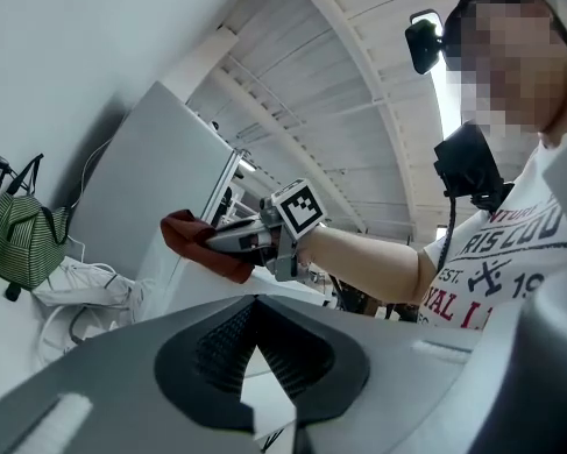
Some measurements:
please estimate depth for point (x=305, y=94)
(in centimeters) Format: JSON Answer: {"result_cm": 184.1}
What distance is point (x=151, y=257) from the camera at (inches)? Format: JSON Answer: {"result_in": 14.0}
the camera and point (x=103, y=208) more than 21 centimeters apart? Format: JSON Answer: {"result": true}
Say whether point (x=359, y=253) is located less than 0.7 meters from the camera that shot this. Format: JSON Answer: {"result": true}
